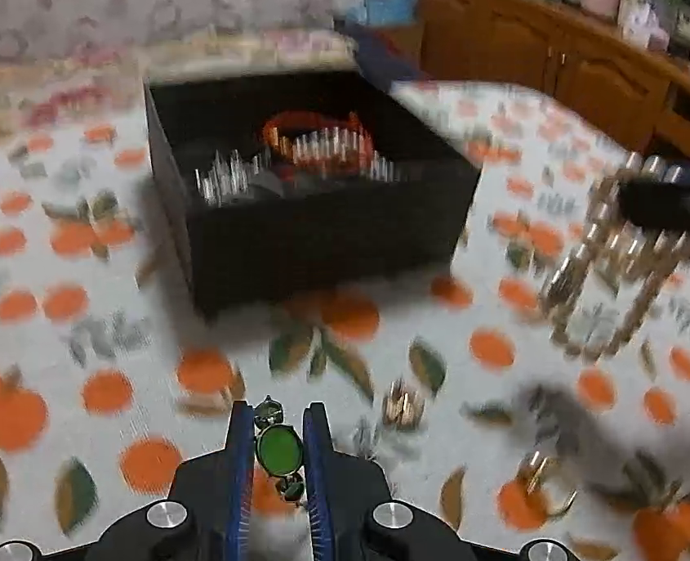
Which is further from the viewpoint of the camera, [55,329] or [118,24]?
[118,24]

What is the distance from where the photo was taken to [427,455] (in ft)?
0.558

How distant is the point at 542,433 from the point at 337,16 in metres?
2.168

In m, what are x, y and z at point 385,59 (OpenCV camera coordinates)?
(0.125, -0.617, 1.315)

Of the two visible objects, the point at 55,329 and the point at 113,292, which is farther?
the point at 113,292

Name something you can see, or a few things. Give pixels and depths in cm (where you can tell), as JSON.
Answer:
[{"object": "strand", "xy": [607, 269]}, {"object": "black open box", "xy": [313, 195], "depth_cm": 18.2}, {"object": "green oval stone", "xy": [278, 451], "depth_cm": 11.5}]

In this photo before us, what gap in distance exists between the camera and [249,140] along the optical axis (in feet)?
0.941

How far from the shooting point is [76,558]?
65 mm

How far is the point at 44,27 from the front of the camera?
1.537 metres

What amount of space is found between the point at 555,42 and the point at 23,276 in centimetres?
161.4

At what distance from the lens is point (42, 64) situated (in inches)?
43.82

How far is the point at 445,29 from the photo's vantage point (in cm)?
175.4

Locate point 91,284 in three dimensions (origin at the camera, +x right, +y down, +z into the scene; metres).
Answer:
(-0.113, 0.001, 0.205)

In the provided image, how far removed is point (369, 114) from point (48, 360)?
0.217 m

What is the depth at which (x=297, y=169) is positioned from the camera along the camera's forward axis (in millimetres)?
259

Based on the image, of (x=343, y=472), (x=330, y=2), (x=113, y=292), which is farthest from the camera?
(x=330, y=2)

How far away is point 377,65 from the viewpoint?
1.271 m

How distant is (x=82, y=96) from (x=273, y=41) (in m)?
0.597
